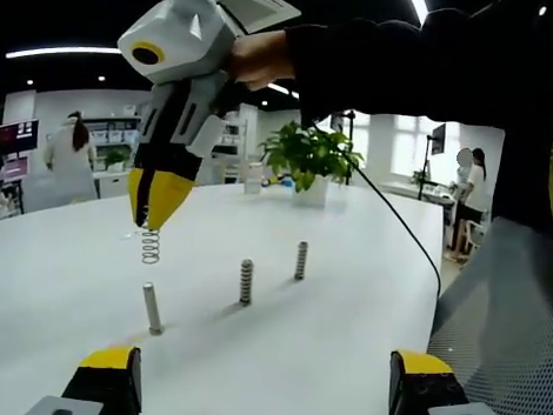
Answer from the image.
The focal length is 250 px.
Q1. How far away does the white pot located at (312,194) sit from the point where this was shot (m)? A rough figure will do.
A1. 0.96 metres

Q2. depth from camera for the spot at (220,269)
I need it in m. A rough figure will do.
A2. 0.38 metres

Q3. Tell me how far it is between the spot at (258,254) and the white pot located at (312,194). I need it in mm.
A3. 547 millimetres

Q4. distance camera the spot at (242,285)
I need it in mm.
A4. 290 millimetres

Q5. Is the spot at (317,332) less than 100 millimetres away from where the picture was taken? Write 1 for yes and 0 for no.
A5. 0

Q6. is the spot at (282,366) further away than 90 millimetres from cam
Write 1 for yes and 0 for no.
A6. 1

